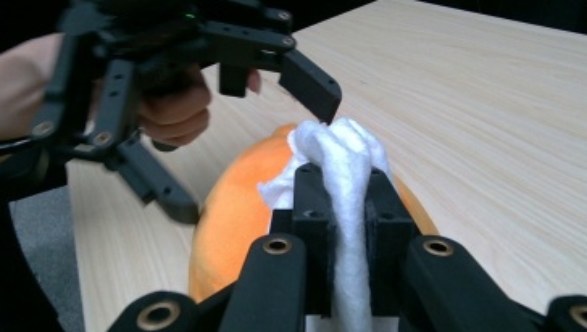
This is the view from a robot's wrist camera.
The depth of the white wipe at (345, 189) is 8.9 cm.
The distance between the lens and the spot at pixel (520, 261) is 21.8 cm.
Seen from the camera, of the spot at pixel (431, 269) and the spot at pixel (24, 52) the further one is the spot at pixel (24, 52).
